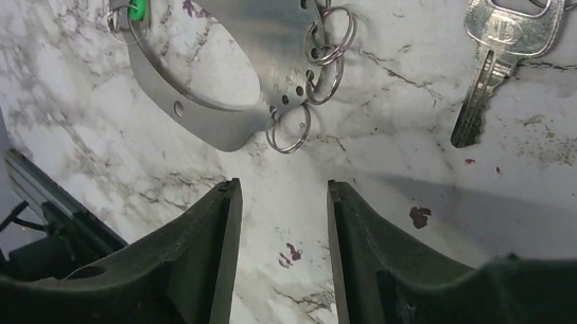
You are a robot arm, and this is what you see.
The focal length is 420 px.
Does a tool sliding straight from the green tag located at (139, 7) to the silver key located at (497, 55) move toward the image's right edge?
a. yes
b. no

a

Which side of the green tag located at (139, 7), right or left, should a spoon go if it must sit between the green tag located at (139, 7) and the silver key located at (497, 55) in the picture?
a. left
b. right

b

Suppose a radar at the camera lens pinged once. Would the echo off the green tag located at (139, 7) arrive before the echo off the silver key located at (497, 55)?
a. yes
b. no

b

